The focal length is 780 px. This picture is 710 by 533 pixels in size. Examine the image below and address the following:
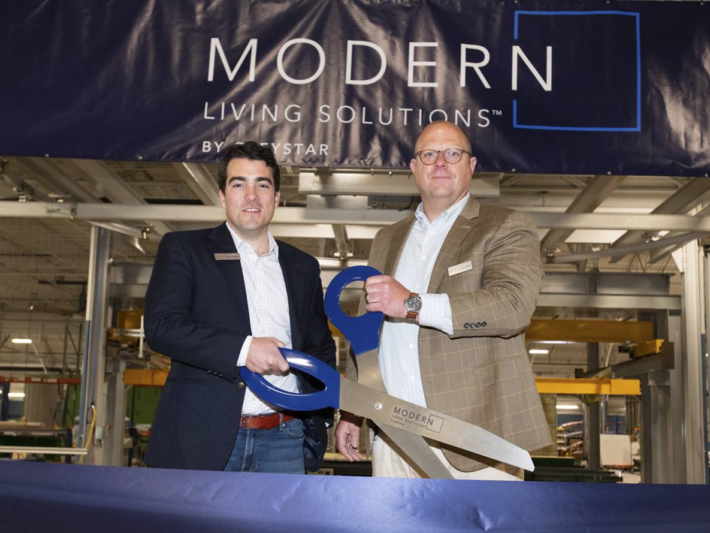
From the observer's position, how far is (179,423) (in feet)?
6.06

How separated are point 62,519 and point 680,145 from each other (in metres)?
2.90

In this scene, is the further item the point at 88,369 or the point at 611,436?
the point at 611,436

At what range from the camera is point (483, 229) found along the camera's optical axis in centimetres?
206

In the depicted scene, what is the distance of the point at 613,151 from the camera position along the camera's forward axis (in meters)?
3.24

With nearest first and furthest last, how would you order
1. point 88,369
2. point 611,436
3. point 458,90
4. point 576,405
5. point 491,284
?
1. point 491,284
2. point 458,90
3. point 88,369
4. point 611,436
5. point 576,405

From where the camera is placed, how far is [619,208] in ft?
22.3

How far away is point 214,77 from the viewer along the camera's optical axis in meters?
3.30

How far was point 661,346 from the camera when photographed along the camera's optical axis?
22.2 feet

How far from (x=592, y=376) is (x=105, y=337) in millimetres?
6739

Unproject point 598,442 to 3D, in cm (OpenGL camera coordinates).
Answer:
(322, -232, -1034)

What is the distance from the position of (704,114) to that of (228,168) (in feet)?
7.26

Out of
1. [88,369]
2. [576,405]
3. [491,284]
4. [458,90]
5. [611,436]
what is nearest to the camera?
[491,284]

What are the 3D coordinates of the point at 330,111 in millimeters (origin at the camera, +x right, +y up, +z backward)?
(-104, 654, -3304)

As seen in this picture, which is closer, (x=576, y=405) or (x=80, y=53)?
(x=80, y=53)

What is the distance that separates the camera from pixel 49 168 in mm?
5530

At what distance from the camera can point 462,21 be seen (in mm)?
3287

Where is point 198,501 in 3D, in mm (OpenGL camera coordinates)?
(-234, -351, -1165)

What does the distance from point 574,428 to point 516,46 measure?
2337 cm

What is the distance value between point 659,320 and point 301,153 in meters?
4.79

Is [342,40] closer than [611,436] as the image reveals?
Yes

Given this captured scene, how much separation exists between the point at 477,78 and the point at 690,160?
0.95 meters

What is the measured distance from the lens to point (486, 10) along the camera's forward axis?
3298mm
